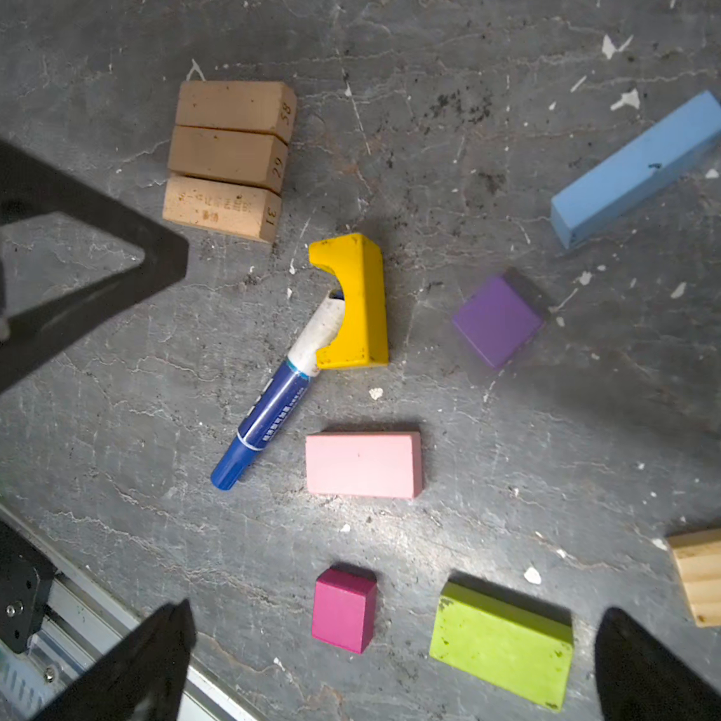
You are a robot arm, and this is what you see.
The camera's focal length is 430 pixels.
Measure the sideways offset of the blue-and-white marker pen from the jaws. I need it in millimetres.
50 mm left

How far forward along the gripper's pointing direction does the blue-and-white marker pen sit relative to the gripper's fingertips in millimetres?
roughly 141 mm

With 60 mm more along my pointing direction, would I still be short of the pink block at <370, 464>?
yep

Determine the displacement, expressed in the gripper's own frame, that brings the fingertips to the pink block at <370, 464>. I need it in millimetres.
10 mm left, 43 mm down and 111 mm forward

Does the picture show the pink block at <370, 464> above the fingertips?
yep

